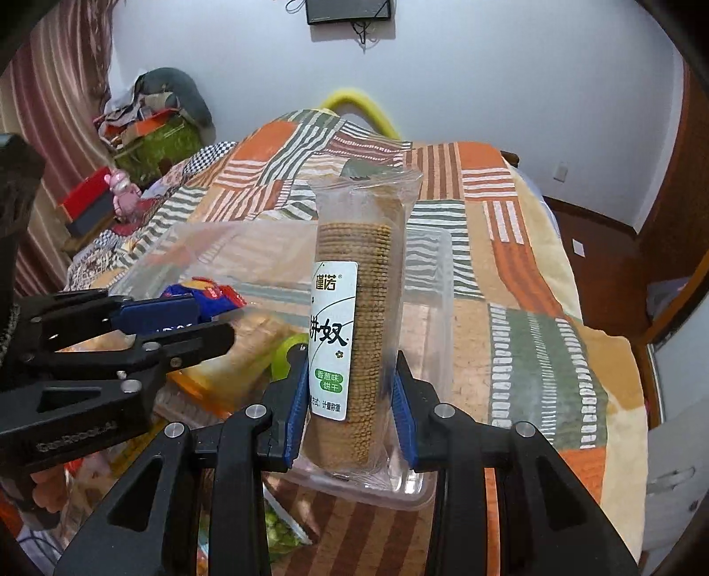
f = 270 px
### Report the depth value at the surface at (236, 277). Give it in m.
About 0.277 m.

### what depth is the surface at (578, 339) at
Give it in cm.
About 16.4 cm.

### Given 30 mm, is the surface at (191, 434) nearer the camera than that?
Nope.

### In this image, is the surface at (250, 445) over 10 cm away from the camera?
Nope.

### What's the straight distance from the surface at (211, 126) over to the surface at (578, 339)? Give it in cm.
About 190.9 cm.

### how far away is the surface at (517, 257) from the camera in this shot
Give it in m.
About 0.312 m.

